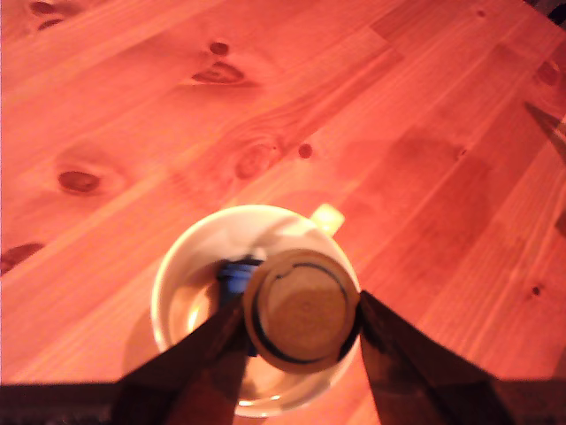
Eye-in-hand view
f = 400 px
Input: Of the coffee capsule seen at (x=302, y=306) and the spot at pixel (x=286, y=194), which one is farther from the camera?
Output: The spot at pixel (x=286, y=194)
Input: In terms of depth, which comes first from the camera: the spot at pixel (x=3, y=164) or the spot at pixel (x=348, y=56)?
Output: The spot at pixel (x=3, y=164)
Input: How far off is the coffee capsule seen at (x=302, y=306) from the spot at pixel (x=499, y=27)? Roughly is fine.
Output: 43cm
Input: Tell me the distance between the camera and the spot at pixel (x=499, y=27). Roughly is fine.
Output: 41cm
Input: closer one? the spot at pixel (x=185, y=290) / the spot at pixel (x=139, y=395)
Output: The spot at pixel (x=139, y=395)
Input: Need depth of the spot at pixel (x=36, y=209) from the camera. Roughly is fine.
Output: 23cm
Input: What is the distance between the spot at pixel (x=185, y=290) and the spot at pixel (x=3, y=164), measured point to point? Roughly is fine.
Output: 15cm
